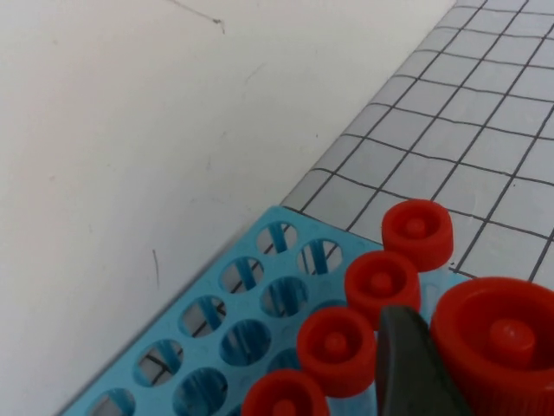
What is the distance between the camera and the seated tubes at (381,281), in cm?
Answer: 20.8 centimetres, roughly.
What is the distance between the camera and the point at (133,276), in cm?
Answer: 32.4 centimetres, roughly.
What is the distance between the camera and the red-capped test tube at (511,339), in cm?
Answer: 9.8 centimetres, roughly.
